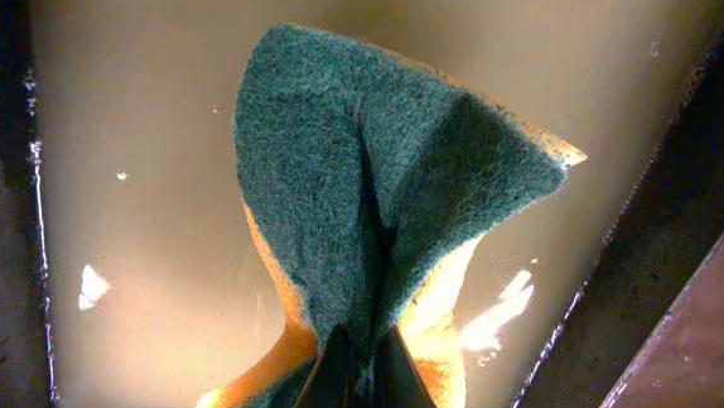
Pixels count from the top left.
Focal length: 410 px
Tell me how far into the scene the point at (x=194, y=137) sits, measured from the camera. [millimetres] 121
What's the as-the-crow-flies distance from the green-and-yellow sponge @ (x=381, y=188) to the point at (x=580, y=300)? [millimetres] 107
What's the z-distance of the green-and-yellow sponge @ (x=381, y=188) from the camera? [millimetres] 92
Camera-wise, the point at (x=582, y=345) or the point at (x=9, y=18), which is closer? point at (x=9, y=18)
